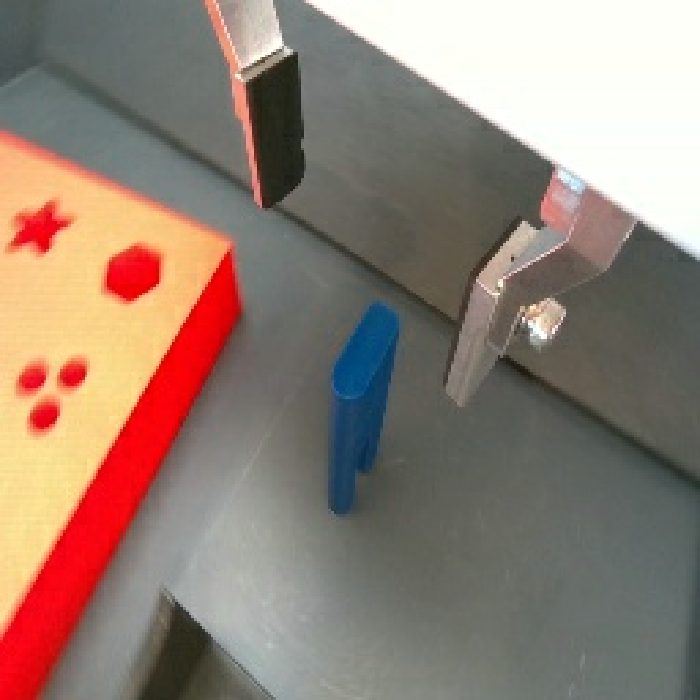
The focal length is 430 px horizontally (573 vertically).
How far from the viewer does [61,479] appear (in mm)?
196

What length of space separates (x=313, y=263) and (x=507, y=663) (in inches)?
9.07

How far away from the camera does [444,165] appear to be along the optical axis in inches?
11.50

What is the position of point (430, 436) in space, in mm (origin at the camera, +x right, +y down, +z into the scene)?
(56, 41, 270)

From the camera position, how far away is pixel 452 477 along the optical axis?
259mm

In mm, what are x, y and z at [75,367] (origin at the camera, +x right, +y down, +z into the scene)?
(-141, 7, 223)

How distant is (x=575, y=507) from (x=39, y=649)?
286 mm

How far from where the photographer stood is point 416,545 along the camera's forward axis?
240mm

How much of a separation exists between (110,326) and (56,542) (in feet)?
0.289

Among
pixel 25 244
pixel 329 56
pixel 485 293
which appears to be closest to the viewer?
pixel 485 293

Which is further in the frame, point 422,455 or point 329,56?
point 329,56

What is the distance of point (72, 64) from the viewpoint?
415 millimetres

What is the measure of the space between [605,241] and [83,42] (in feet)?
1.599

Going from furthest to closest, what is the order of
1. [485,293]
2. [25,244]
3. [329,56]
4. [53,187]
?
[329,56], [53,187], [25,244], [485,293]

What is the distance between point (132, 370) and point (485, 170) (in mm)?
235

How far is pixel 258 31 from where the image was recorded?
0.126 metres

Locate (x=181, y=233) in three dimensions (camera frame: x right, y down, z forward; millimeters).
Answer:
(-101, -55, 268)

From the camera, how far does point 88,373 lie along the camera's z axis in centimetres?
22.1

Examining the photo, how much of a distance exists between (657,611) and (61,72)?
0.585 metres

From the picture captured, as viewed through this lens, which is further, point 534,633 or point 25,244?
point 25,244

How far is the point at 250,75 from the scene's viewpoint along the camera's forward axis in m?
0.127

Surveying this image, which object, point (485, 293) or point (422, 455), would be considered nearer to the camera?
point (485, 293)

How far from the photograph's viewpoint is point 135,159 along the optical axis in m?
0.373
